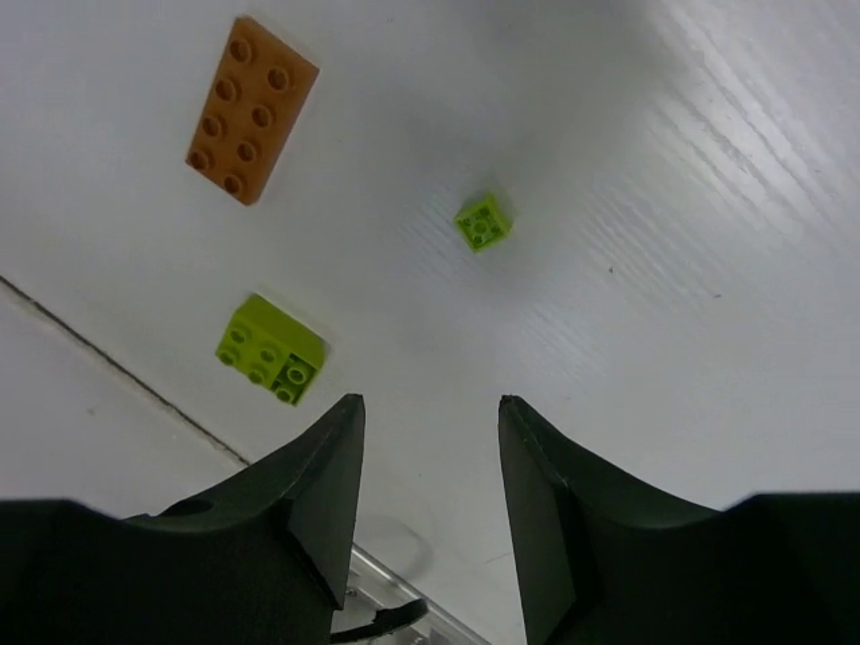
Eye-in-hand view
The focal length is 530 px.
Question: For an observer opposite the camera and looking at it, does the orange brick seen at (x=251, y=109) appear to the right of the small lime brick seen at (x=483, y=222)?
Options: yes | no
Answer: yes

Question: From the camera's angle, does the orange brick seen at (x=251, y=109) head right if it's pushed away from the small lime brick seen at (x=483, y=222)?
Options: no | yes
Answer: no

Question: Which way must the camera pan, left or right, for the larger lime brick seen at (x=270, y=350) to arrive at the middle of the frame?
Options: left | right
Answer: left

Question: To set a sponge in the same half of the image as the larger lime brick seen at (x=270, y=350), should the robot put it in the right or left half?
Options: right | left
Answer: left

